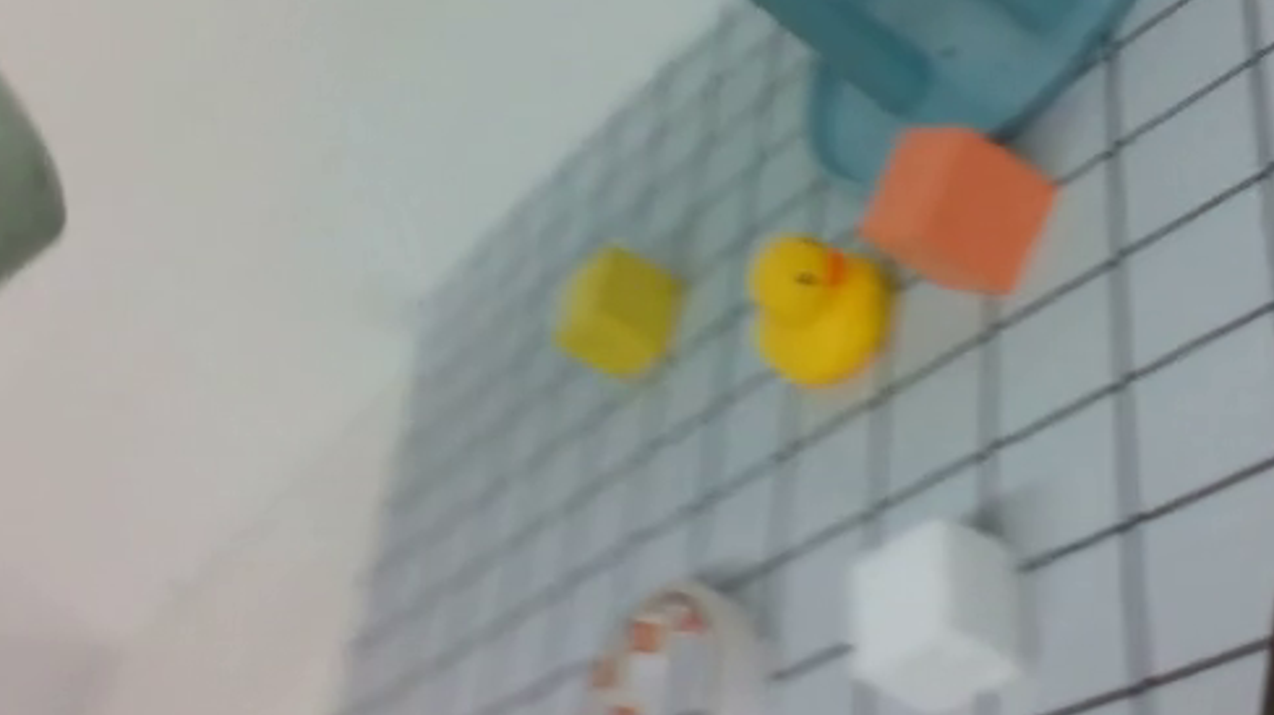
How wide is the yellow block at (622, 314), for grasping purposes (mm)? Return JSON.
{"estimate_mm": 47}
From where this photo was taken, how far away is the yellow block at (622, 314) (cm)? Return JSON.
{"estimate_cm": 60.9}
